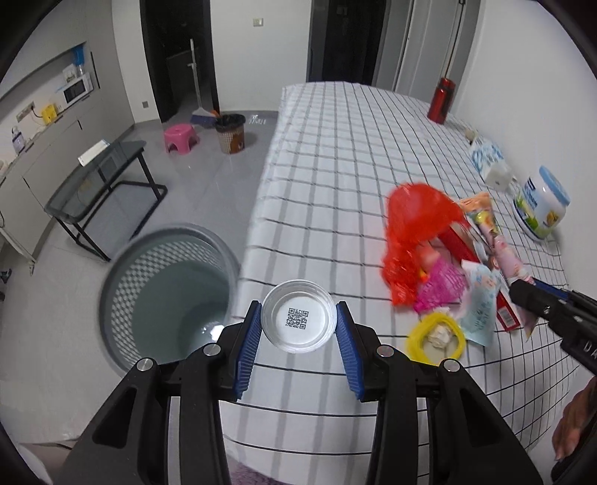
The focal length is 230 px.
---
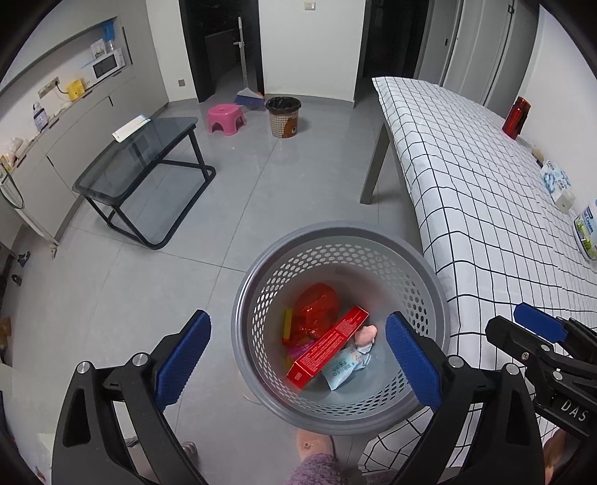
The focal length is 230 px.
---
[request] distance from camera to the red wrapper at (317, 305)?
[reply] 0.376 meters
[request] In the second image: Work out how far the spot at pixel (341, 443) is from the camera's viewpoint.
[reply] 0.667 meters
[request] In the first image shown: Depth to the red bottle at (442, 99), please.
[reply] 0.560 meters
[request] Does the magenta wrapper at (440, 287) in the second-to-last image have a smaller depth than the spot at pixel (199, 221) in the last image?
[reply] yes
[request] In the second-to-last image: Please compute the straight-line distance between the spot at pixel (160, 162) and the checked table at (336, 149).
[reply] 1.868 meters
